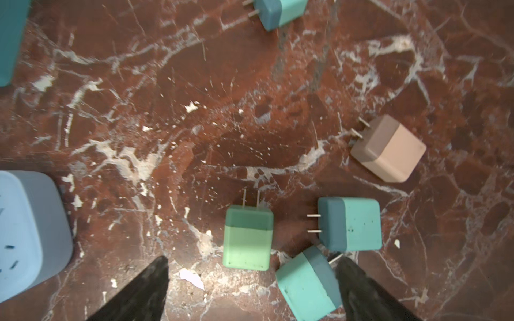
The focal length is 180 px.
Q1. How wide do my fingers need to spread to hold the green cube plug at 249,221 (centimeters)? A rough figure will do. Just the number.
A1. 4

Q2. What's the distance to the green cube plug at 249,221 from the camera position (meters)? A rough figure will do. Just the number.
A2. 0.16

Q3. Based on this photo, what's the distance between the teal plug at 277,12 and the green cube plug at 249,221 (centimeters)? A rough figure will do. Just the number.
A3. 19

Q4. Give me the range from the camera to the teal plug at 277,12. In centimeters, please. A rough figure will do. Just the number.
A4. 18

